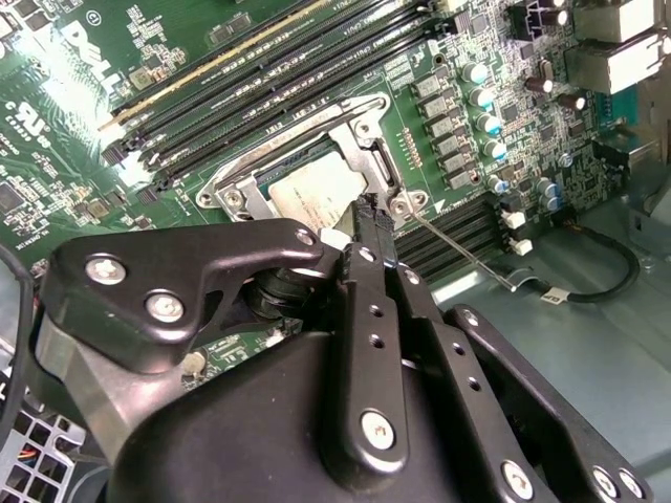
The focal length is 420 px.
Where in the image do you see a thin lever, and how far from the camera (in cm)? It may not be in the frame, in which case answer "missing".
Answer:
column 458, row 247, 20 cm
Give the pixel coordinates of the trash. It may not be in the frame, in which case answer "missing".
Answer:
missing
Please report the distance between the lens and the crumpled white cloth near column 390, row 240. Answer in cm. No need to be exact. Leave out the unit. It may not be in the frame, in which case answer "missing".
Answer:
missing
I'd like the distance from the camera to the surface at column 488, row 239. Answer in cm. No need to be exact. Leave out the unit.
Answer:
24
